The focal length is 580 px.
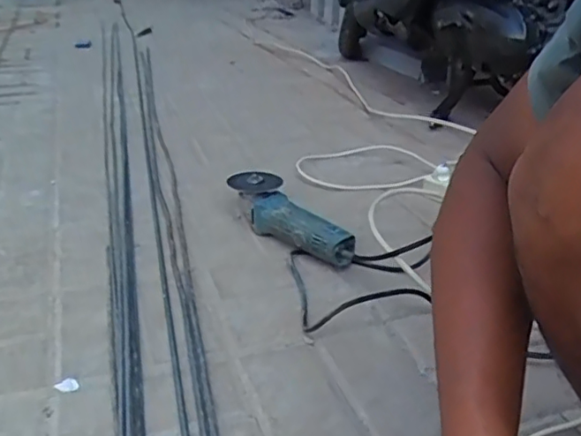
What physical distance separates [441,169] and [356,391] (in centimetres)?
60.2

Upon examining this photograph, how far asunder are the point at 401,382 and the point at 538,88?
441 millimetres

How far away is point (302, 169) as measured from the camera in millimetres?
1255

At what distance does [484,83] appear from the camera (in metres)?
1.662

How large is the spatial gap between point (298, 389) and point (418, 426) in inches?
5.57

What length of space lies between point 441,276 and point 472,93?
4.453 feet

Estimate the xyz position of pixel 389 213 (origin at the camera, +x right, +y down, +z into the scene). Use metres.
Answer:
(0.175, -0.009, 1.029)

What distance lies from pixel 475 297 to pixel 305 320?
45.0cm

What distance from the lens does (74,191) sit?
3.946 ft

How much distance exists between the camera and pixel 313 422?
2.088 ft

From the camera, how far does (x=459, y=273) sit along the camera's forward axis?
1.283ft

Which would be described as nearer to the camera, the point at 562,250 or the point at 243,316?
the point at 562,250

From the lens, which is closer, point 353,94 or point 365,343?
point 365,343

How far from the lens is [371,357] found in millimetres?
739

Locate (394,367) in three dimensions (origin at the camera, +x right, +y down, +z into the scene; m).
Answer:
(0.128, 0.185, 0.721)

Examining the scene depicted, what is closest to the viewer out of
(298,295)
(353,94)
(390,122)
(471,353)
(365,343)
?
(471,353)

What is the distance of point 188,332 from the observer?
762 mm

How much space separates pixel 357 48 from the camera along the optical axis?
2.290m

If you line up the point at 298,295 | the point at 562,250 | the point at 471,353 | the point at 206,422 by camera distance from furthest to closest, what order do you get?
the point at 298,295 > the point at 206,422 > the point at 471,353 > the point at 562,250

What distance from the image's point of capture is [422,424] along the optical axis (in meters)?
0.631

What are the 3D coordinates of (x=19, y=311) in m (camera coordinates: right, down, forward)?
(-0.383, 0.132, 0.826)

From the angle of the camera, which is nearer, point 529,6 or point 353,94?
point 529,6

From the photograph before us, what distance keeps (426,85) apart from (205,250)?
116.4 cm
